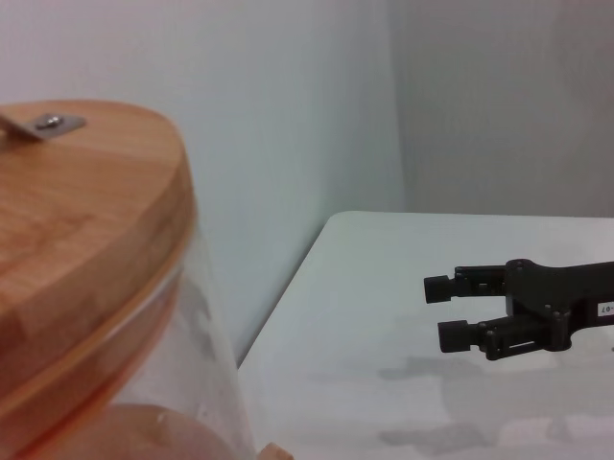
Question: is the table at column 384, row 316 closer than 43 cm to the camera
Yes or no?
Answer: no

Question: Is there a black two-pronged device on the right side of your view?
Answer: Yes, there is.

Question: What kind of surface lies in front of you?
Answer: A smooth white surface

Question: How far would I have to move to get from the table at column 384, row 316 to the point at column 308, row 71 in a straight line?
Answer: 30 cm

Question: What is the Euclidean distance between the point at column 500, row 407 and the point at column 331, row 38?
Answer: 48 cm

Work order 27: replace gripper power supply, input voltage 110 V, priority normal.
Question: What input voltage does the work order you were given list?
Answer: 110 V

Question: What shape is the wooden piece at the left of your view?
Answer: Round, like a disc

